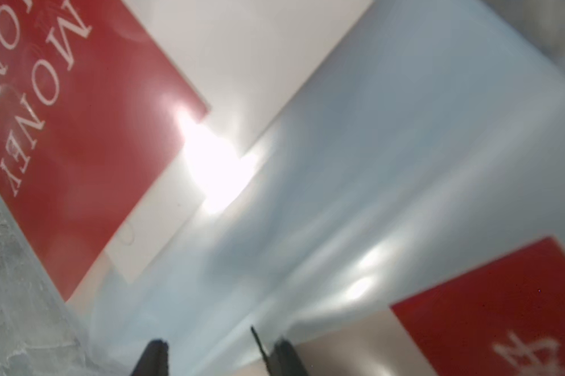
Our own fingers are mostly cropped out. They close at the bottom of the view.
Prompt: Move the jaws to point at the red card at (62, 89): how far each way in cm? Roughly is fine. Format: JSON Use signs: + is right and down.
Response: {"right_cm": -5, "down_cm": -5}

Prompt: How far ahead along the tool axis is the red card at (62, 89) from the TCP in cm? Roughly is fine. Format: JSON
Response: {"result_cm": 5}

